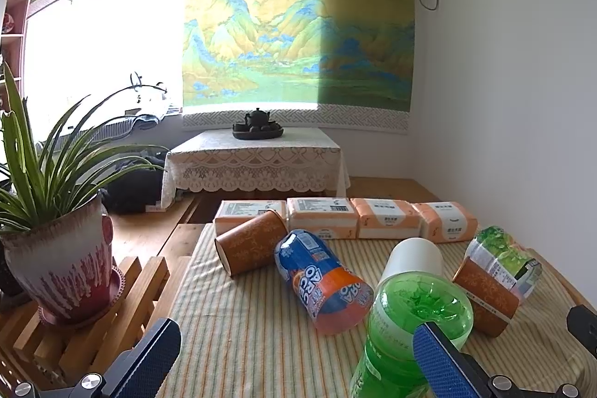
If sunlight bounced off a mirror at the brown patterned cup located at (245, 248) and landed on the potted plant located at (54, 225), which way in the frame would the reflected light travel, right or left? Left.
Compared with the brown patterned cup, does the potted plant need the focus ring turned more toward infinity? No.
Cropping in from just one edge, from which edge, top or bottom, would the green bottle located at (389, 383) survive longer than the brown patterned cup? Top.
Where would you grab the potted plant, its left or right side, to pull it in toward the middle of the image? Right.
Suppose a laser rangefinder on the camera measures both. Which reflection returns later, the brown patterned cup or the potted plant? The brown patterned cup.
Splitting the picture with one vertical line so the green bottle located at (389, 383) and the brown patterned cup land on different sides, which side gets the green bottle located at (389, 383): left or right? Right.
